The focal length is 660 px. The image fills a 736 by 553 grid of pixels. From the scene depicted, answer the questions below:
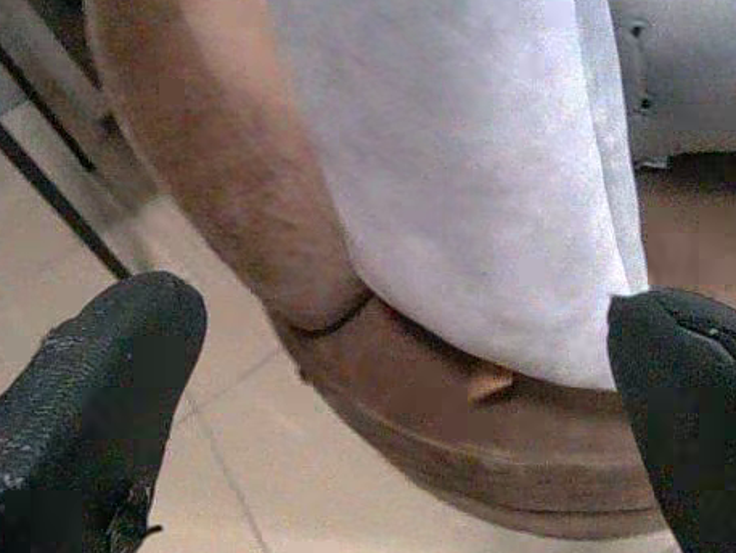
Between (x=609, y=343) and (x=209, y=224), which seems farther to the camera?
(x=209, y=224)

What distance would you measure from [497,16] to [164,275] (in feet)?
0.71

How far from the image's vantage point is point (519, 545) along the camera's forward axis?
0.81m

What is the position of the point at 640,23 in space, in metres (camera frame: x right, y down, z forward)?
(0.202, -0.188, 0.480)

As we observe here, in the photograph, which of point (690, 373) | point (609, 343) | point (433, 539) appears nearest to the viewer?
point (690, 373)

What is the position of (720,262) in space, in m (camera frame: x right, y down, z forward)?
(0.277, -0.011, 0.515)

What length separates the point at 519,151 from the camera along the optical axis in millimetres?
303

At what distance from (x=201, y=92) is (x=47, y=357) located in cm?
45.3

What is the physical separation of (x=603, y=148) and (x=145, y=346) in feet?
0.93

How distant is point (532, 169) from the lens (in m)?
0.31

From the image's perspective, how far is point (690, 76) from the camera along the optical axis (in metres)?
0.48

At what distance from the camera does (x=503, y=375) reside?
514 mm

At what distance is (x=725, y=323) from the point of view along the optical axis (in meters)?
0.08

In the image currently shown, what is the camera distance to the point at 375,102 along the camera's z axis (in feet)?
1.05

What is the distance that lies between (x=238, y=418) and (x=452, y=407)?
52.9 cm

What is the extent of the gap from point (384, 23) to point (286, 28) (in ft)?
0.23

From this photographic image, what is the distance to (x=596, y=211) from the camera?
328 millimetres

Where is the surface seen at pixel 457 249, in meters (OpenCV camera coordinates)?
(0.049, -0.014, 0.358)

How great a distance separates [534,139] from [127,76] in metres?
0.34

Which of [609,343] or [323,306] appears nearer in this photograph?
[609,343]

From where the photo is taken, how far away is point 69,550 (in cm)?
6.4

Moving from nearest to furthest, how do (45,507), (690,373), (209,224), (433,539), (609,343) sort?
(45,507)
(690,373)
(609,343)
(209,224)
(433,539)

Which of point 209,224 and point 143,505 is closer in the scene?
point 143,505
